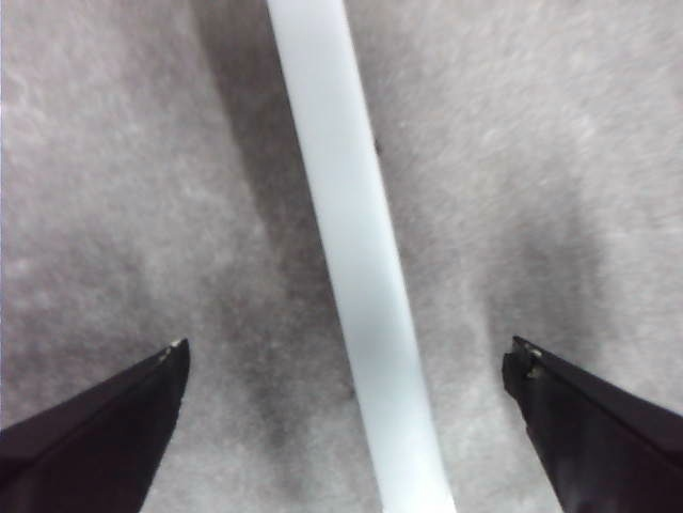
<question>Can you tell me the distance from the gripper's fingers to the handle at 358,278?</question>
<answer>The distance from the fingertips to the handle at 358,278 is 0.022 m.</answer>
